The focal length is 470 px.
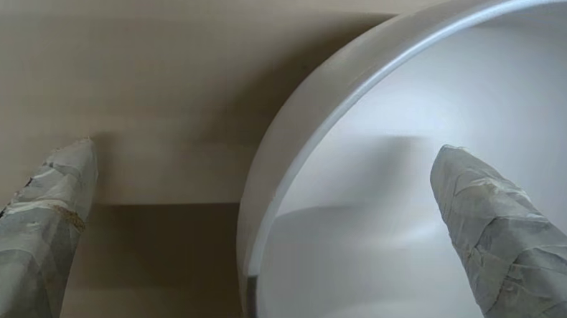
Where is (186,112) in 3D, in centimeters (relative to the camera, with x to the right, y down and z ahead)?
(-3.1, -1.5, 14.4)

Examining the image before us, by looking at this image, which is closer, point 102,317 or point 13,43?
point 13,43

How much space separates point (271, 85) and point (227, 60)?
0.65 inches

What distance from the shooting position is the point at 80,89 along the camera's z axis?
5.17 inches

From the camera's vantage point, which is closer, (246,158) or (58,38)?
(58,38)

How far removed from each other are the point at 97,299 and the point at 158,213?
0.041 metres

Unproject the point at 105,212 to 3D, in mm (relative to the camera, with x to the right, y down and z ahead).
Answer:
(-59, 18, 149)

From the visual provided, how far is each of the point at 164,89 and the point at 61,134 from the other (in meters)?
0.034

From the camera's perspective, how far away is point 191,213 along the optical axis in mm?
158

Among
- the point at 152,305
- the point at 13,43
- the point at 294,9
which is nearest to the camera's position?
the point at 13,43

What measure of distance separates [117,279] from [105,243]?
0.61 inches

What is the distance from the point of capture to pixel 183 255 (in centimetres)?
16.3

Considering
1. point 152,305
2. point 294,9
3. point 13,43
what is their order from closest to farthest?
point 13,43, point 294,9, point 152,305

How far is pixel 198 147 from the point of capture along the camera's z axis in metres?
0.150

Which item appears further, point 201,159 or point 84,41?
point 201,159

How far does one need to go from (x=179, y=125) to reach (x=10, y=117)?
0.163 ft

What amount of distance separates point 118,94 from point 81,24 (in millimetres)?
22

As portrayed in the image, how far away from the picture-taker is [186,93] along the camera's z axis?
0.142 meters

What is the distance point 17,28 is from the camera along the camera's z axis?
12.0cm

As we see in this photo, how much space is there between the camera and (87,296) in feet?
0.518

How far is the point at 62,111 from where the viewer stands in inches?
5.20

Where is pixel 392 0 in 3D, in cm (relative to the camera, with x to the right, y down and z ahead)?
(3.3, -4.8, 15.1)

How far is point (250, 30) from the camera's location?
0.461 feet
